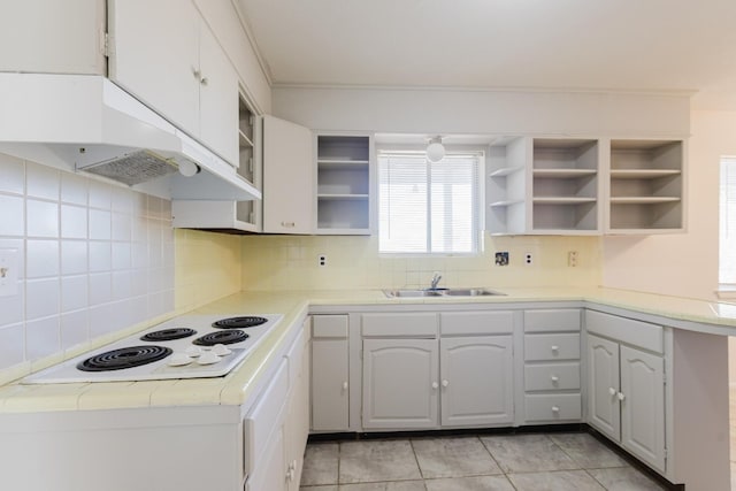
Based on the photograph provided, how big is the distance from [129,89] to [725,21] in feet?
9.10

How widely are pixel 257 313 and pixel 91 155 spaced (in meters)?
0.97

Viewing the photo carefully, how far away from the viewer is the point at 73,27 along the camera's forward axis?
82 cm

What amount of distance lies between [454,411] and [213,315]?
1579 millimetres

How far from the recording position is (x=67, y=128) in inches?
30.7

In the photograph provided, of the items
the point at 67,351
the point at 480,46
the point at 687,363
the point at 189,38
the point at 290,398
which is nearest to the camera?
the point at 67,351

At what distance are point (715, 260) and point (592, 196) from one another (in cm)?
134

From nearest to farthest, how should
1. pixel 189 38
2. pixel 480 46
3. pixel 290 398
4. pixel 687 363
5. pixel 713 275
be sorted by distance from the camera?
pixel 189 38 < pixel 290 398 < pixel 687 363 < pixel 480 46 < pixel 713 275

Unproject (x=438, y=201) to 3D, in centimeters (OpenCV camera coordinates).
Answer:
(59, -36, 300)

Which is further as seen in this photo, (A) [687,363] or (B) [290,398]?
(A) [687,363]

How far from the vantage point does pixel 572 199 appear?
2.64m

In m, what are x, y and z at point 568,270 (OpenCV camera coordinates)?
(1.65, 0.21, 2.96)

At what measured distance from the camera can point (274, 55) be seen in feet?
7.32

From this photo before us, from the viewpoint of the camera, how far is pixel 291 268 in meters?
2.80

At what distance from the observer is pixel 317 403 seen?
2229 mm

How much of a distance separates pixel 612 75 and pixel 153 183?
2.90m

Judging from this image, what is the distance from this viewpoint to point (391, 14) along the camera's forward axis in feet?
6.01

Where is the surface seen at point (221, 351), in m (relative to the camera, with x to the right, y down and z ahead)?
(-0.42, 0.31, 1.04)

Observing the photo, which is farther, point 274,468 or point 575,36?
point 575,36

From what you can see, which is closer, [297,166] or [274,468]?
[274,468]

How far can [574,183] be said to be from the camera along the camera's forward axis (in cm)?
292

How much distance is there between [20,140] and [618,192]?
3.54 m

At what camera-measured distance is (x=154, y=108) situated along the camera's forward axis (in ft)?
3.41
